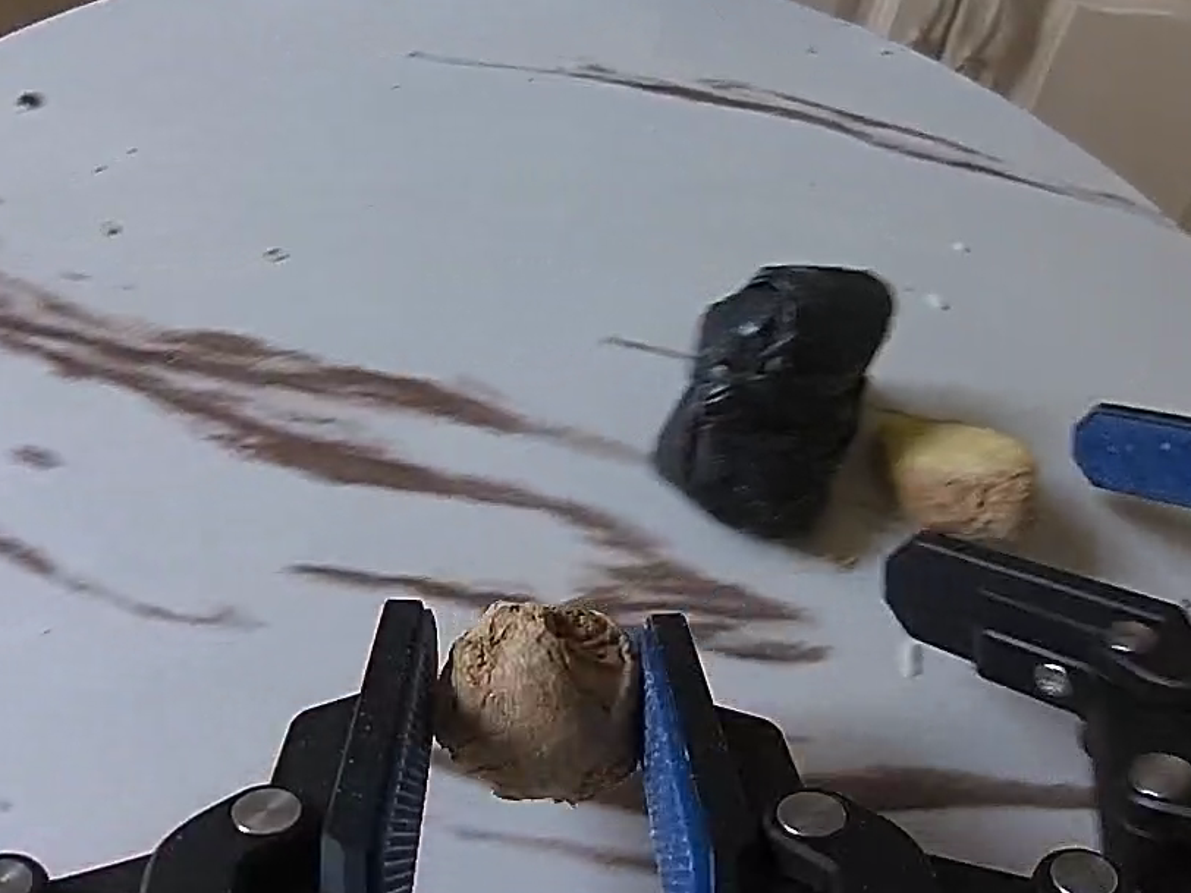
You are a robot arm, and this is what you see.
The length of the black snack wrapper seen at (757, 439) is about 6 cm.
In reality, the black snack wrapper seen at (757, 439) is 4 cm wide.
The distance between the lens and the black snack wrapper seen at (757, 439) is 19 cm.
